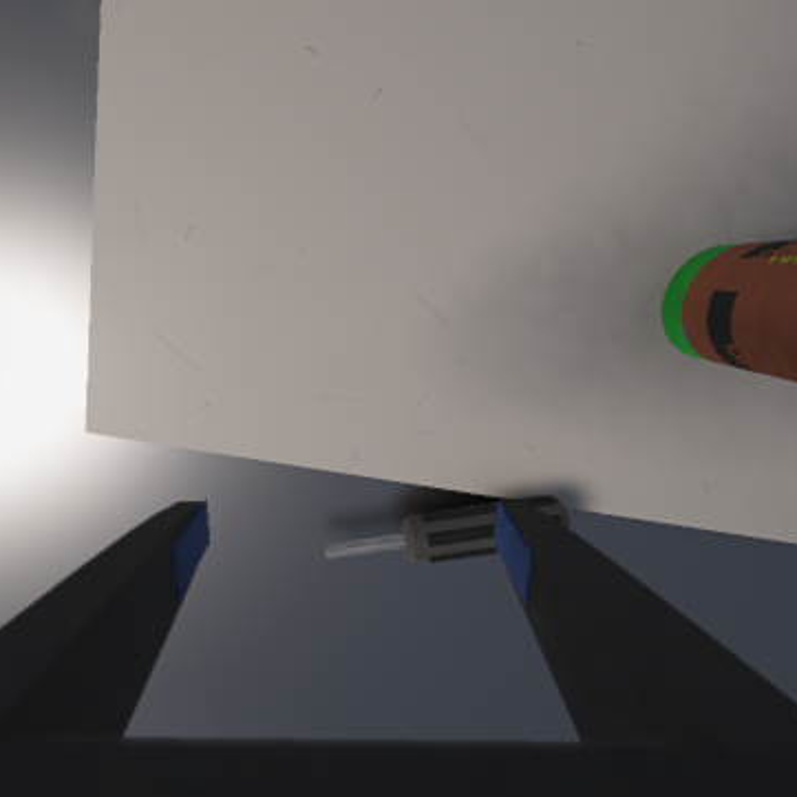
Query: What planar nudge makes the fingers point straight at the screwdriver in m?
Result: right by 0.046 m, down by 0.057 m
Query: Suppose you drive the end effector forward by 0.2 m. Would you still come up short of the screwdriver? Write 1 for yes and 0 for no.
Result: 0
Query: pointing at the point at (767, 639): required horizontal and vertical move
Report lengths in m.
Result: right by 0.241 m, down by 0.141 m
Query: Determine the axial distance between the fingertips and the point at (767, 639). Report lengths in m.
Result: 0.138 m
